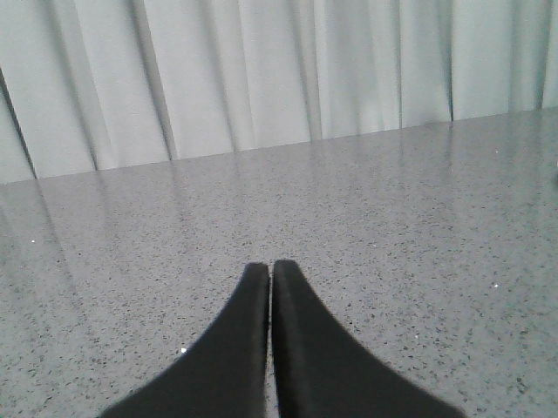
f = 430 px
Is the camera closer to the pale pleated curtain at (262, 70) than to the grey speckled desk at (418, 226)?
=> nope
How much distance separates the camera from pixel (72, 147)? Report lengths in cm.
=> around 74.1 cm
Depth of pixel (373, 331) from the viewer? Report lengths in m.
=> around 0.291 m
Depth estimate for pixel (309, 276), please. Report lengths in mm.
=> around 364 mm
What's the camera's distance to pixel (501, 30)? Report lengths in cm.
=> around 73.0 cm
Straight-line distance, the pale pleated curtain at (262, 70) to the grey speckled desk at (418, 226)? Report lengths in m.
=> around 0.419 m
